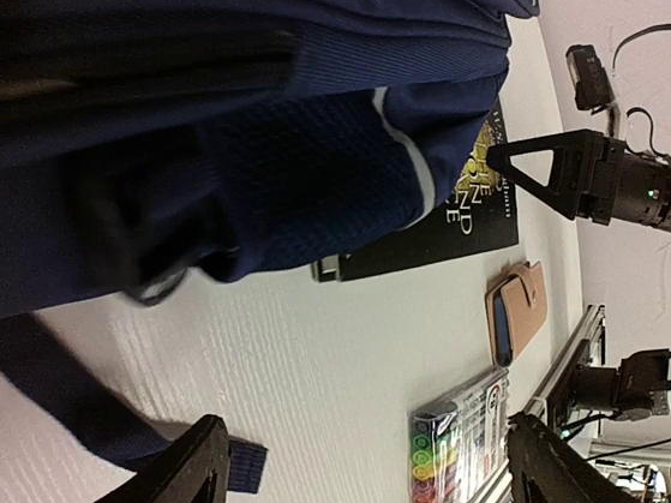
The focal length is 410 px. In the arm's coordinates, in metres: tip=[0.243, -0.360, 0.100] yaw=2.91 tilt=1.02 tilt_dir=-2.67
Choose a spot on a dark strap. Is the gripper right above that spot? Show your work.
Dark strap: pixel (36, 363)
Where the gripper would land: (198, 373)
Error right in the picture: about -0.067 m
Error up in the picture: about 0.007 m
Picture right, in the arm's axes = (cos(yaw), sin(yaw)) = (cos(2.91), sin(2.91)) = (-0.973, 0.230)
Picture up, in the arm's axes = (-sin(yaw), cos(yaw)) = (-0.230, -0.973)
Move = error right * picture right + error up * picture up = -0.067 * (-0.973, 0.230) + 0.007 * (-0.230, -0.973) = (0.064, -0.022) m
Goal = tip + move = (0.243, -0.360) + (0.064, -0.022) = (0.307, -0.382) m
Distance to move = sqrt(0.064^2 + (-0.022)^2) = 0.068 m
Lined up (within 0.02 m)? 0.068 >= 0.02, so no
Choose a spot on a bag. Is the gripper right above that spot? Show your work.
Bag: pixel (305, 117)
Where the gripper would land: (198, 373)
Error right in the picture: about 0.001 m
Error up in the picture: about 0.090 m
Picture right, in the arm's axes = (cos(yaw), sin(yaw)) = (cos(2.91), sin(2.91)) = (-0.973, 0.230)
Picture up, in the arm's axes = (-sin(yaw), cos(yaw)) = (-0.230, -0.973)
Move = error right * picture right + error up * picture up = 0.001 * (-0.973, 0.230) + 0.090 * (-0.230, -0.973) = (-0.022, -0.087) m
Goal = tip + move = (0.243, -0.360) + (-0.022, -0.087) = (0.221, -0.447) m
Distance to move = sqrt((-0.022)^2 + (-0.087)^2) = 0.090 m
Lined up (within 0.02 m)? 0.090 >= 0.02, so no
